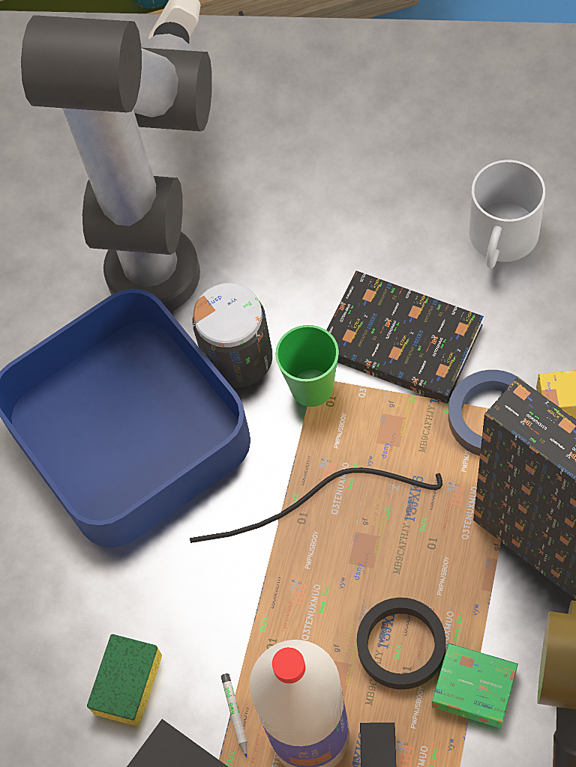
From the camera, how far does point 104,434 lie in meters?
1.779

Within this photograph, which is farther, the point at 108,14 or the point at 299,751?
the point at 108,14

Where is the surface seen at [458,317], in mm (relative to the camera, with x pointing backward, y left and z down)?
(-1786, -212, -82)

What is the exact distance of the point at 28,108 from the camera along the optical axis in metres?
2.010

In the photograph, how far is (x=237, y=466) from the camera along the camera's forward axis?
1.748m

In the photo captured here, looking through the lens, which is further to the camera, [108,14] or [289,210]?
[108,14]

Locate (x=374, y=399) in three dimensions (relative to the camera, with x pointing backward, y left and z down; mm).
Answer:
(-1773, -107, 20)

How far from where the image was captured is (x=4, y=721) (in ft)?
5.367

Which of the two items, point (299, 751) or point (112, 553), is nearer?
point (299, 751)

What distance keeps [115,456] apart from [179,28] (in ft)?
1.745

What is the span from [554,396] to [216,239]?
0.494 meters

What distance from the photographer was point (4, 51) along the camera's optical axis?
81.00 inches

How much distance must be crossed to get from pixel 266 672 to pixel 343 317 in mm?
571

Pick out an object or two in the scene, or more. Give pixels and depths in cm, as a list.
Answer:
- bin (123, 416): 178.7 cm
- bottle (301, 704): 135.3 cm

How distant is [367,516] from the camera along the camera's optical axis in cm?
170.7

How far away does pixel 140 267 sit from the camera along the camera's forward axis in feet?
5.860

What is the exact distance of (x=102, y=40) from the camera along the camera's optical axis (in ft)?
4.684

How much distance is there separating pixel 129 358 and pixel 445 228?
0.442 metres
